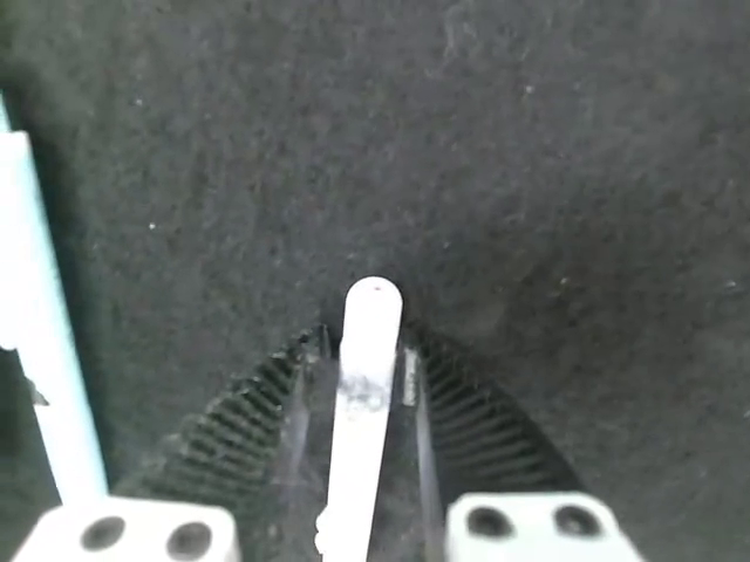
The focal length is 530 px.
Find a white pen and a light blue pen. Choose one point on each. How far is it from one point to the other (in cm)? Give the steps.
White pen: pixel (366, 353), depth: about 11.6 cm
Light blue pen: pixel (35, 317), depth: about 11.6 cm
Difference in the image plane: about 7.2 cm
Depth difference = 11.6 - 11.6 = 0.0 cm
Straight-line distance = sqrt(difference in the image plane^2 + depth difference^2) = sqrt(7.2^2 + 0.0^2) = 7.2 cm
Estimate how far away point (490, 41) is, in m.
0.084
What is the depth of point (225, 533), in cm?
7.4
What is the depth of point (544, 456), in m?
0.091
